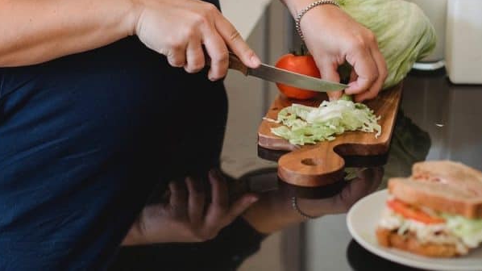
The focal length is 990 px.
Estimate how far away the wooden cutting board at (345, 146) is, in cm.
126.8
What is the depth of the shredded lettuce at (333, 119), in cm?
130.0
